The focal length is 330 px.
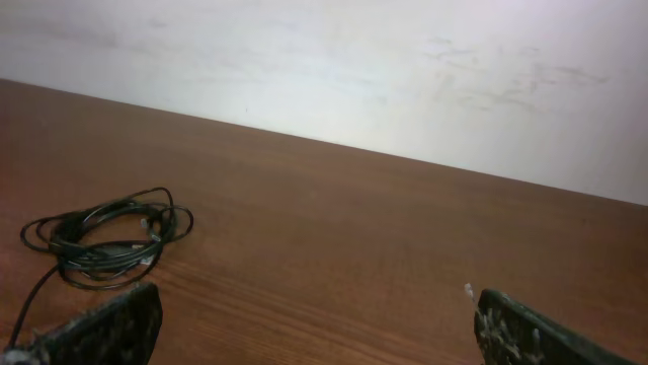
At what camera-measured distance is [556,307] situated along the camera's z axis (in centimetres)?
33.1

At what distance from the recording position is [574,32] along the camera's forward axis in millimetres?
477

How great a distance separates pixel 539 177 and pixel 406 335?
0.449 metres

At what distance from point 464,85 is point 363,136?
0.192 m

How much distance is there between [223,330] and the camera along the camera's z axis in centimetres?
27.5

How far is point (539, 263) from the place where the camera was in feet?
1.280

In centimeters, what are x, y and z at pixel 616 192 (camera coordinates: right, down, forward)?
(50.4, 1.8, 55.6)

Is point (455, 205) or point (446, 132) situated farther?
point (446, 132)

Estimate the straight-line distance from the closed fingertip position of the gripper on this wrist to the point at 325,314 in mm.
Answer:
221

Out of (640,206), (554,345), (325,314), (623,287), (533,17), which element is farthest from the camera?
(640,206)

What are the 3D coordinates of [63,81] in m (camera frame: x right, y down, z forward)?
(-0.603, -0.233, 0.760)

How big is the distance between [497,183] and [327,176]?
301 millimetres

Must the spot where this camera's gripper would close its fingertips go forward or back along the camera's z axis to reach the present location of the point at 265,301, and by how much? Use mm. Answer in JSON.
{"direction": "forward", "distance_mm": 210}

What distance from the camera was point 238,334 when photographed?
0.273 metres

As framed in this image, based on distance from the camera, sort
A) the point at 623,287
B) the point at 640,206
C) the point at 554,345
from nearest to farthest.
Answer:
1. the point at 554,345
2. the point at 623,287
3. the point at 640,206

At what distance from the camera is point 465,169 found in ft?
1.984

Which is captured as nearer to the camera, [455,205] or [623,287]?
[623,287]

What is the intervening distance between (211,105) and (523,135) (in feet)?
1.953

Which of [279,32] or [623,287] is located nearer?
[623,287]

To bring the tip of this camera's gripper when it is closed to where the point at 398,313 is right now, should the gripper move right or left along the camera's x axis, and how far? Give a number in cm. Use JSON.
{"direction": "right", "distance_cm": 7.3}

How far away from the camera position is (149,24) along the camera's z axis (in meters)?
0.643

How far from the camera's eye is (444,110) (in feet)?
1.872

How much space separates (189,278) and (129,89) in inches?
22.90

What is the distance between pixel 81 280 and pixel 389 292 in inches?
11.60

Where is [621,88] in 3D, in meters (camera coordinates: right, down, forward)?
(0.453, -0.140, 0.491)

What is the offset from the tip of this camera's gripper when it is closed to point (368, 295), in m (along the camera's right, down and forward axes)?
(0.046, 0.077, 0.228)

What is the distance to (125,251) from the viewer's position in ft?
1.069
